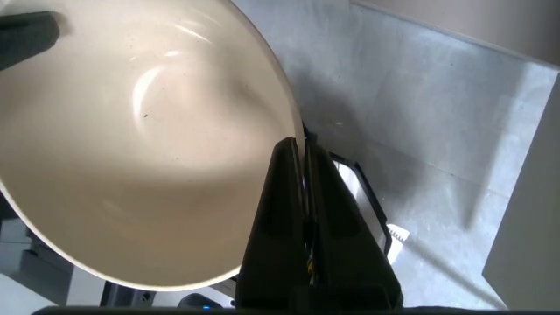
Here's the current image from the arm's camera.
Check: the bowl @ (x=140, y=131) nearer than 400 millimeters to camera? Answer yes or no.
yes
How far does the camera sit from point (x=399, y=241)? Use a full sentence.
Seen from the camera, point (x=399, y=241) lies at a depth of 700 millimeters.
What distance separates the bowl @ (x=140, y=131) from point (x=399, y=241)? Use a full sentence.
The actual distance between the bowl @ (x=140, y=131) and point (x=399, y=241) is close to 686 millimeters.
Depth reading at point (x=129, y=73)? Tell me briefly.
The depth of point (x=129, y=73) is 167 millimeters.
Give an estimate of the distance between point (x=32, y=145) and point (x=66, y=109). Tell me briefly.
Point (x=32, y=145) and point (x=66, y=109) sit about 26 millimeters from each other.
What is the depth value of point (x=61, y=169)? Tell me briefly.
Point (x=61, y=169) has a depth from the camera of 162 millimeters.
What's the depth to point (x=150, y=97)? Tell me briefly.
The camera's distance to point (x=150, y=97) comes out to 173 millimeters.
